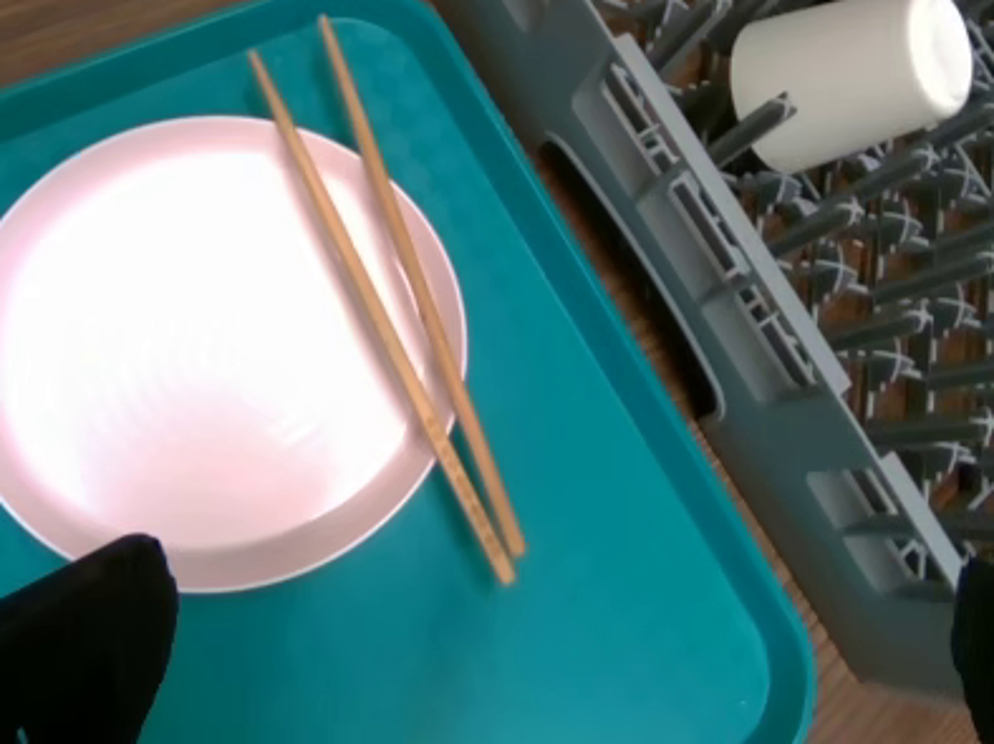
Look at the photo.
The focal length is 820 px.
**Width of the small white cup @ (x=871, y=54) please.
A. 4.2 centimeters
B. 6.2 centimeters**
B

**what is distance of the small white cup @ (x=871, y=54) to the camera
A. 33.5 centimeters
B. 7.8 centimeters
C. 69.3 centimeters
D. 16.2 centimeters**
A

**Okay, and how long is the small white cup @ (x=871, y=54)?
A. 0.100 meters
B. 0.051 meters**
A

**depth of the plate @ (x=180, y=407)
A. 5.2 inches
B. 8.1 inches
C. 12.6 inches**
C

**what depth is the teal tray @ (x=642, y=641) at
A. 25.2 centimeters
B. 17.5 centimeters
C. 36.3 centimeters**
C

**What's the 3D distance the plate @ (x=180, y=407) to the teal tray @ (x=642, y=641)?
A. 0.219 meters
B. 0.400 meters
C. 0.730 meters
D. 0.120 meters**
A

